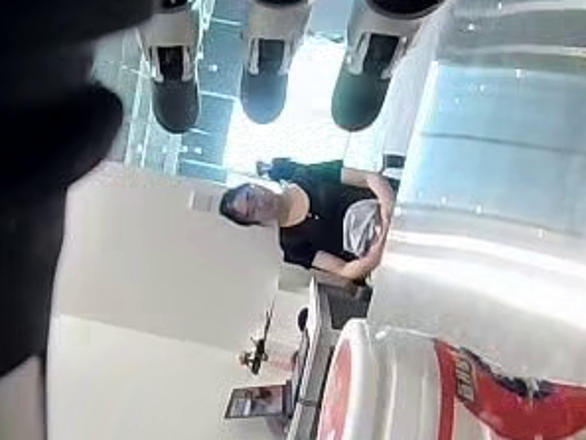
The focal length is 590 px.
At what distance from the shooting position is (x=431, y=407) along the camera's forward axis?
7.21 inches

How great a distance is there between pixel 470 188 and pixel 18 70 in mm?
509

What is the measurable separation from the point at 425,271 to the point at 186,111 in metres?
0.458

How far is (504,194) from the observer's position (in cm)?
45.9

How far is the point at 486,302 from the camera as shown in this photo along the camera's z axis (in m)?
0.446

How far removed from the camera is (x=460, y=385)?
0.631 ft

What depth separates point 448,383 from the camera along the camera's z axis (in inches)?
7.47

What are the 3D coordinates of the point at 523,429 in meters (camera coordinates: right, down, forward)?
(0.067, 0.062, 0.194)

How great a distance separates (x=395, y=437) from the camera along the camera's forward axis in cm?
17.9

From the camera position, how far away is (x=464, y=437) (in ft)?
0.603

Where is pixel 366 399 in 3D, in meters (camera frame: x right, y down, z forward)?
(0.021, 0.054, 0.185)

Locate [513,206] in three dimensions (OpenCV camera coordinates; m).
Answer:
(0.142, -0.008, 0.438)

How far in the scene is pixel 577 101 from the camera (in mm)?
389

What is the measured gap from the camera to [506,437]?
0.190 m
